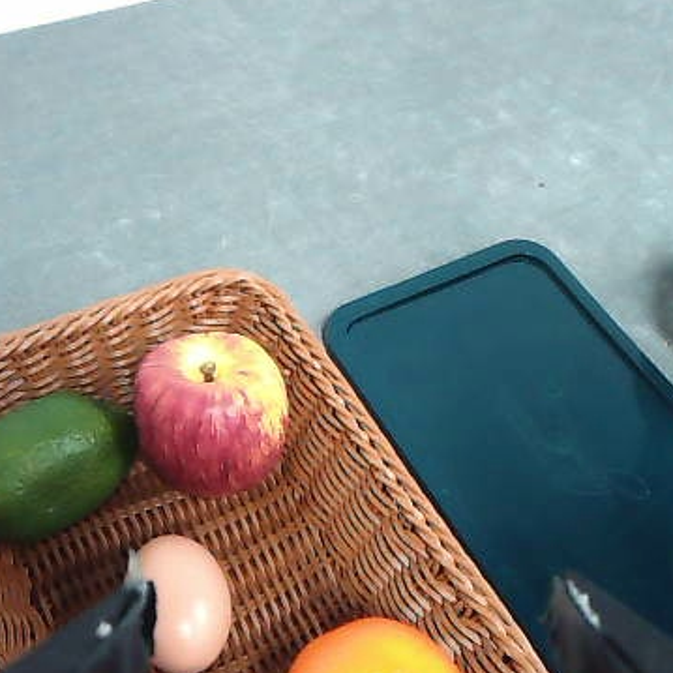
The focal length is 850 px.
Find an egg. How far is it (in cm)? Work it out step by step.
Position in the image: (194, 606)
Endpoints: (177, 537), (197, 671)
Apparent size = sqrt((197 - 177)^2 + (671 - 537)^2) = 135 px
Real size ≈ 5.6 cm
Depth = focal length * real size / apparent size = 850 * 5.6 / 135 = 35.3 cm
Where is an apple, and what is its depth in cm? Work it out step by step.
Position in the image: (210, 394)
Endpoints: (211, 332), (211, 495)
Apparent size = 495 - 332 = 163 px
Real size ≈ 7.6 cm
Depth = focal length * real size / apparent size = 850 * 7.6 / 163 = 39.6 cm
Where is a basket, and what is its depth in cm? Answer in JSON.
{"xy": [340, 540], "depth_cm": 40.4}
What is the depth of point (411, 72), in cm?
65.1
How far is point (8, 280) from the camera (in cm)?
49.6
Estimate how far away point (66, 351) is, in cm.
40.9
